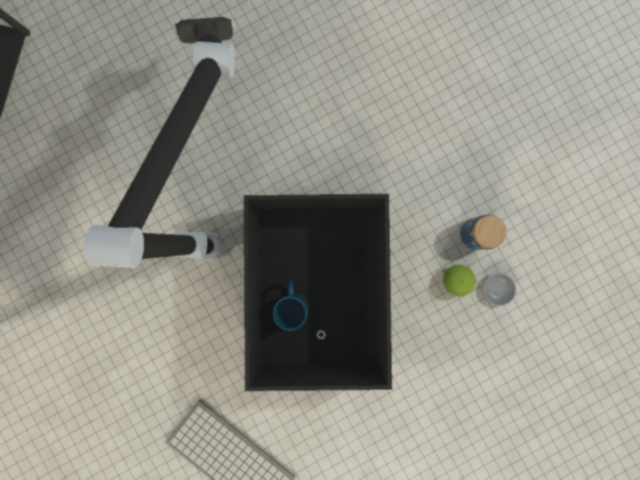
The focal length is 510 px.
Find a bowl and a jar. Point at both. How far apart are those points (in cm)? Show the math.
Bowl: at (499, 289), depth ≈ 125.0 cm
Jar: at (483, 232), depth ≈ 114.7 cm
Gap in the image plane ≈ 15.6 cm
Depth gap = 125.0 - 114.7 = 10.3 cm
Total distance = sqrt(gap in the image plane^2 + depth gap^2) = sqrt(15.6^2 + 10.3^2) = 18.7 cm
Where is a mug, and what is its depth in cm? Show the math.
Location: (290, 310)
Opposite edges: (279, 300), (306, 314)
Apparent size = sqrt((306 - 279)^2 + (314 - 300)^2) = 30 px
Real size ≈ 7.6 cm
Depth = focal length * real size / apparent size = 510 * 7.6 / 30 = 129.2 cm
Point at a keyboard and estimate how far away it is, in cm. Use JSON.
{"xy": [222, 448], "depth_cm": 123.1}
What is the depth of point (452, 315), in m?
1.253
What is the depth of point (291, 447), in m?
1.246
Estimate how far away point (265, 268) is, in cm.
125.8
